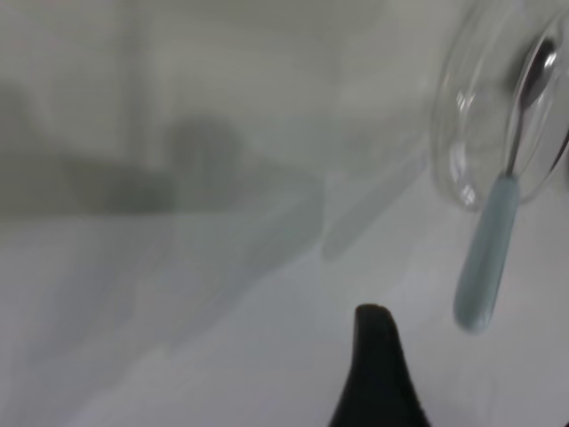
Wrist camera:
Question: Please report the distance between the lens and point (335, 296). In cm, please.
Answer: 19.8 centimeters

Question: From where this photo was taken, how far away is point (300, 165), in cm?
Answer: 16.1 centimeters

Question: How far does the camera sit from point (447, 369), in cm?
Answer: 29.8 centimeters

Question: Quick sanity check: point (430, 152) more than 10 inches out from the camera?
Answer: no

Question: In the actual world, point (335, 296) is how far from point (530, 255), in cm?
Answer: 18.1 centimeters

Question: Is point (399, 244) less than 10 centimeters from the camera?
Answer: no

